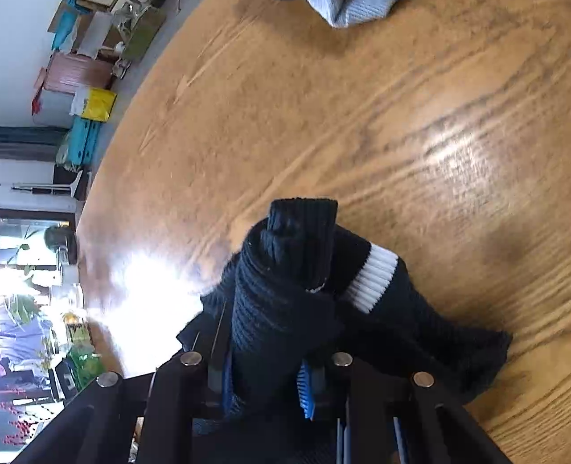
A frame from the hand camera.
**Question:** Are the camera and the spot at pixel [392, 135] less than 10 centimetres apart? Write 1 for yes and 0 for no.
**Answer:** 0

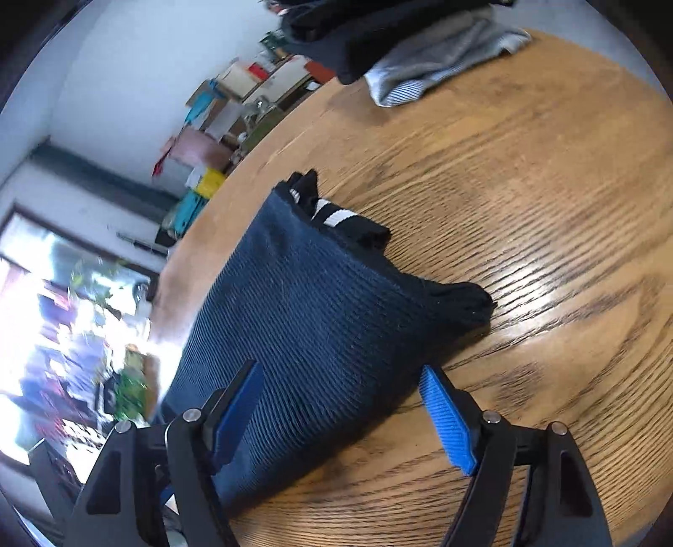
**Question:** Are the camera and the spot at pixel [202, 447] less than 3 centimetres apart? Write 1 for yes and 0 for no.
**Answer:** 0

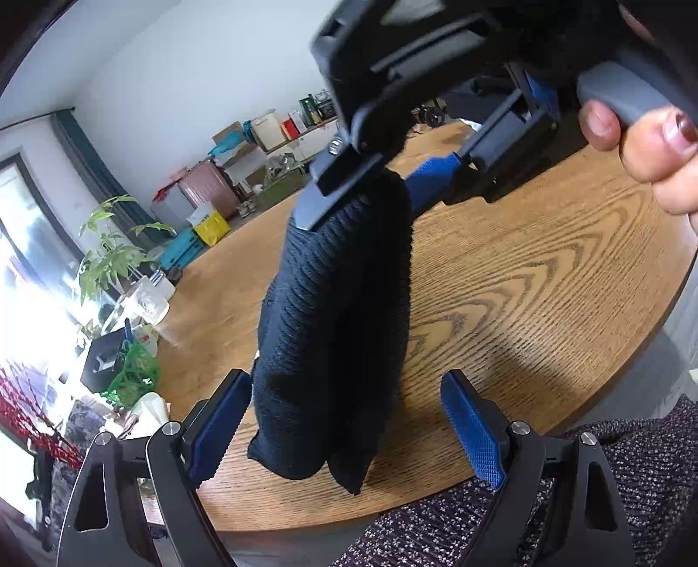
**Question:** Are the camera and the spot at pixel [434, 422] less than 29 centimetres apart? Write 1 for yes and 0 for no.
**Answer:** 1

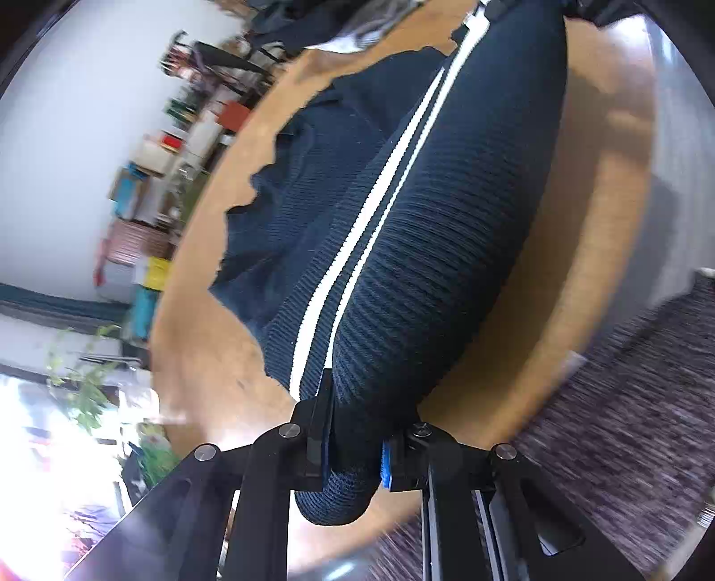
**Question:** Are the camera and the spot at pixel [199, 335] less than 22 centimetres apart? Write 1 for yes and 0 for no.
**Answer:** 0

